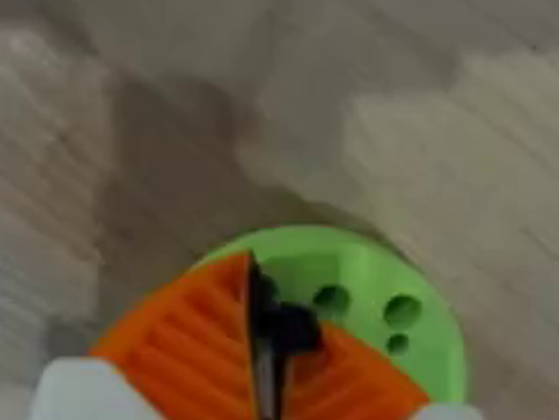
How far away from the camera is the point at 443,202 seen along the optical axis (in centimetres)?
22.8

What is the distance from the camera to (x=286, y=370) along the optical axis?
0.576 ft

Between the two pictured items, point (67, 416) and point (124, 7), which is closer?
point (67, 416)

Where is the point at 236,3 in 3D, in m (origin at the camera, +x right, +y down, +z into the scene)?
(-0.011, -0.050, 0.206)

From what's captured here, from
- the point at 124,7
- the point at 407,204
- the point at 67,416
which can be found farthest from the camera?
the point at 407,204

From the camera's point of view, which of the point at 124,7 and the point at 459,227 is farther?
the point at 459,227

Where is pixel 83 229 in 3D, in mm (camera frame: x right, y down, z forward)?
(-50, 5, 211)

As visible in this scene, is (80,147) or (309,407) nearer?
(309,407)

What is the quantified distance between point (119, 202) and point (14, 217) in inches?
1.03

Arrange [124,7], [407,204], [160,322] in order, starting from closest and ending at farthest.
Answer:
[160,322], [124,7], [407,204]

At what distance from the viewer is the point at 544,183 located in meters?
0.232

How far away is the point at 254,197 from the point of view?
0.217 metres

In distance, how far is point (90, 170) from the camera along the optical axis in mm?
208

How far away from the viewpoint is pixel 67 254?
212 mm

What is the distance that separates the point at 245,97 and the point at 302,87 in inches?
0.58

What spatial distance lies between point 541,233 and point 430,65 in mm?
58

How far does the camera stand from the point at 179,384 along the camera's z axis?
16.5cm

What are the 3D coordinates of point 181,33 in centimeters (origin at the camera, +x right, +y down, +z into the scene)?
(-2.4, -4.3, 20.5)

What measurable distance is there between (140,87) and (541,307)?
0.128m

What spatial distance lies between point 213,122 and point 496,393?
4.53 inches

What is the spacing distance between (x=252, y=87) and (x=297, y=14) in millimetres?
21

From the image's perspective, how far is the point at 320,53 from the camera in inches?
8.37

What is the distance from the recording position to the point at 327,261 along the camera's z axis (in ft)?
0.644
